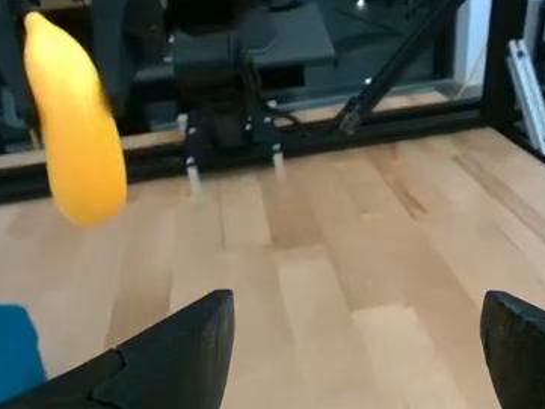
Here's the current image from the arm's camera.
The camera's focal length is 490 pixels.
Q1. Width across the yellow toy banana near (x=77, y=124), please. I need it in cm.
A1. 2.7 cm

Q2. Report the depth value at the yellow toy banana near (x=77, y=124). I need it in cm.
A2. 19.3 cm

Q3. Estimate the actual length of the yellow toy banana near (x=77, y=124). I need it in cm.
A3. 8.3 cm

